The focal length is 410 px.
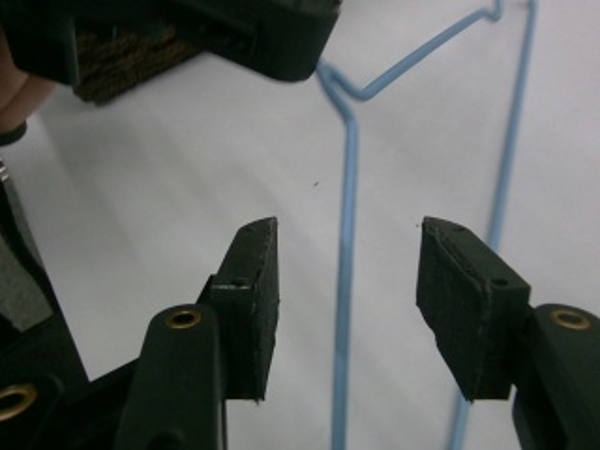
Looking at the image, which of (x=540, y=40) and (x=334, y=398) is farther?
(x=540, y=40)

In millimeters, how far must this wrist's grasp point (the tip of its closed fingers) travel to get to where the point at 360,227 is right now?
90

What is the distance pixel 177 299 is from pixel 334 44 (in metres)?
0.191

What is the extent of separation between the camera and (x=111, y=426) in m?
0.064

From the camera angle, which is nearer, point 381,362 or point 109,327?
point 381,362

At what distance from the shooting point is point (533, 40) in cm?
24.7

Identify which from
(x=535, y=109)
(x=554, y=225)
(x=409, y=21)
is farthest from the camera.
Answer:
(x=409, y=21)

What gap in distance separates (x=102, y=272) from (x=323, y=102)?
0.155 meters

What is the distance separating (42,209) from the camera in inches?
9.24

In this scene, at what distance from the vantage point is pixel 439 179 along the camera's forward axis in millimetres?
208

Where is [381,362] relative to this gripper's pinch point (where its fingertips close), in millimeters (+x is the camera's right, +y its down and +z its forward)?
(21, 51, 56)

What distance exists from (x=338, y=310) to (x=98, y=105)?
0.210 meters

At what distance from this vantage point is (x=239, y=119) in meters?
0.248

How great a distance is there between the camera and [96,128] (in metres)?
0.261

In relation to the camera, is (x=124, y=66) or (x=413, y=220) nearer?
(x=413, y=220)

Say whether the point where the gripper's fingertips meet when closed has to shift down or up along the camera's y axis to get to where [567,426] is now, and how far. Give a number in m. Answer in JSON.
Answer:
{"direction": "down", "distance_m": 0.020}

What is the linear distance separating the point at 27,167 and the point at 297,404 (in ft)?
0.707

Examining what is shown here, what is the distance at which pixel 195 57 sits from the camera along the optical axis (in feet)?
0.927

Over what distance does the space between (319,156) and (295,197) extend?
2.9cm

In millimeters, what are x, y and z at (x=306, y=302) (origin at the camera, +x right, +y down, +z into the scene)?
(3, 35, 186)

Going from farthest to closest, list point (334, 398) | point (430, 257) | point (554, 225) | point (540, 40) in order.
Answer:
point (540, 40) > point (554, 225) > point (334, 398) > point (430, 257)

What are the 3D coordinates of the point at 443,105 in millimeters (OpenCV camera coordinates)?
(83, -69, 231)

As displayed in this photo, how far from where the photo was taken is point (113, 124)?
10.28 inches

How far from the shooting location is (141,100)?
0.269 m

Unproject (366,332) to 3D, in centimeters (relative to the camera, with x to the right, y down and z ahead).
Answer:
(2.9, 4.7, 17.5)

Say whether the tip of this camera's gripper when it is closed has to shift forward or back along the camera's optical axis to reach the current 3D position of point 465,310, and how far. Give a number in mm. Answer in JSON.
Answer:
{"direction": "back", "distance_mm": 35}
